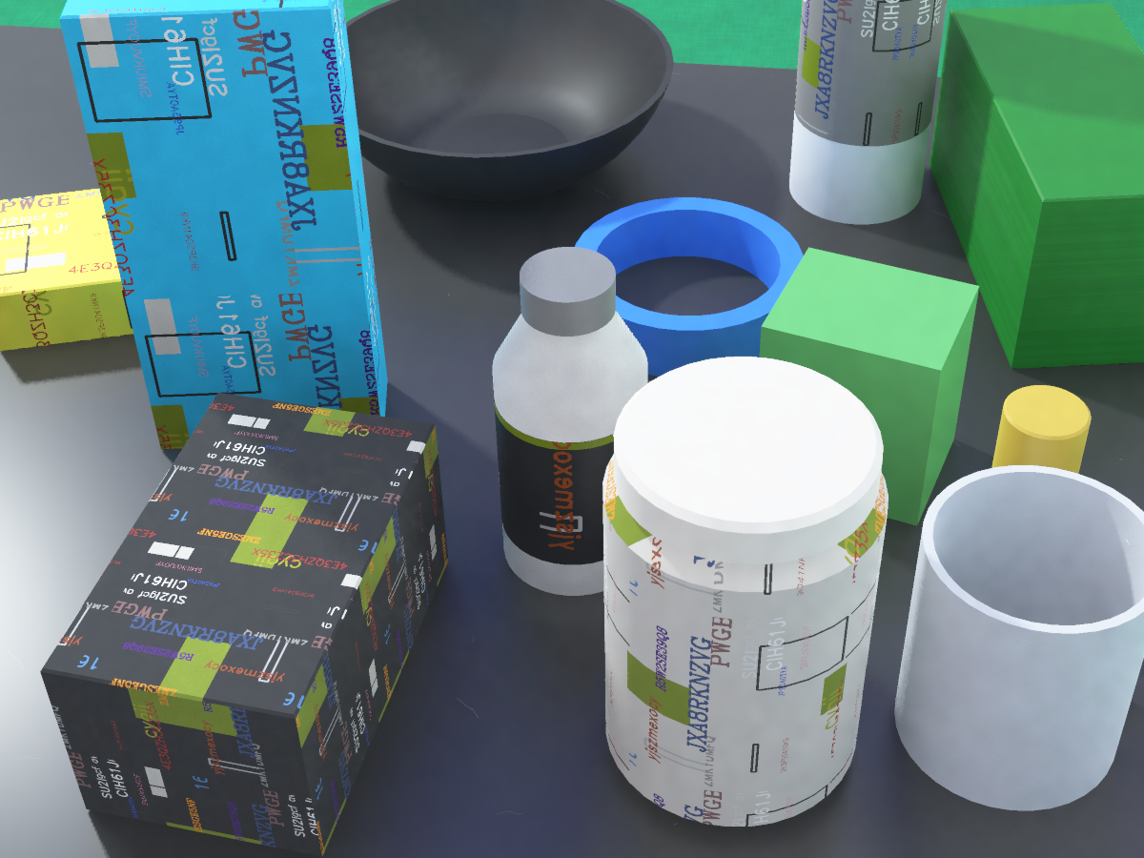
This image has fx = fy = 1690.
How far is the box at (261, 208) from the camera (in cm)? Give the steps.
Real size: about 8.8 cm
Opposite edges: (108, 226), (365, 196)
Apparent size = sqrt((365 - 108)^2 + (226 - 196)^2) = 259 px
Depth = focal length * real size / apparent size = 1690 * 8.8 / 259 = 57.4 cm
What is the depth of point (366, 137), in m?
0.723
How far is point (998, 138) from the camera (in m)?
0.674
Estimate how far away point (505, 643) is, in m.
0.567
